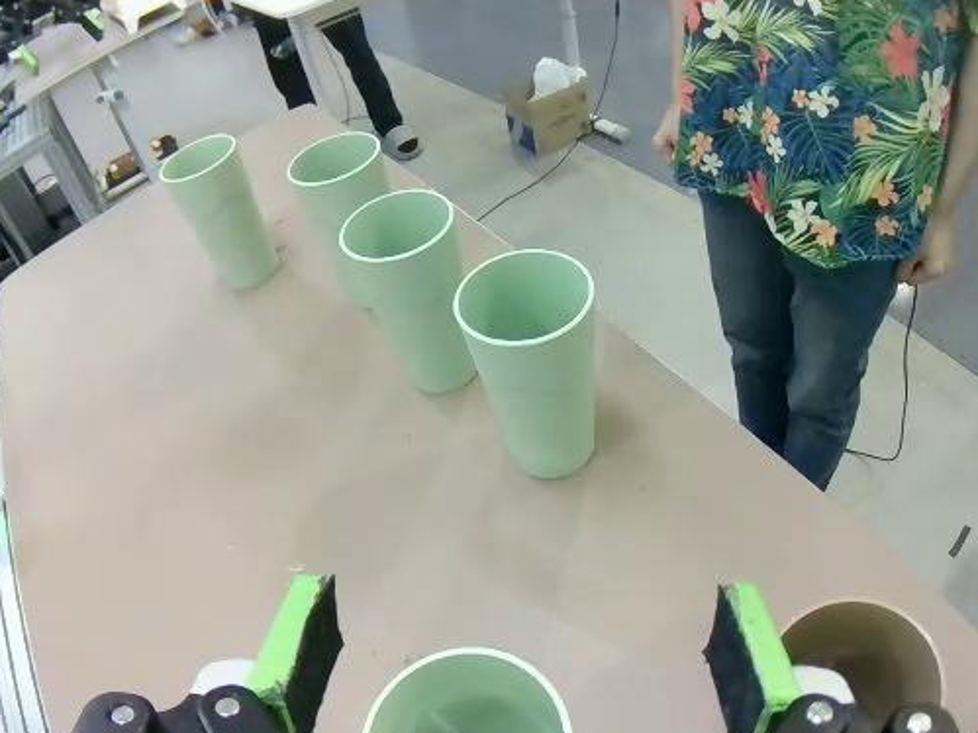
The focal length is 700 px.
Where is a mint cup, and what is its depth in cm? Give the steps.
Position in the image: (524, 306)
Edges: (477, 363), (592, 363)
Size in the image = 592 - 477 = 115 px
Real size ≈ 7.3 cm
Distance = focal length × real size / size in the image = 700 × 7.3 / 115 = 44.4 cm
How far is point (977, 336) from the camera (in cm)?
159.6
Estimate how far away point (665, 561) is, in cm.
45.9
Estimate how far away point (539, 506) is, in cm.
50.8
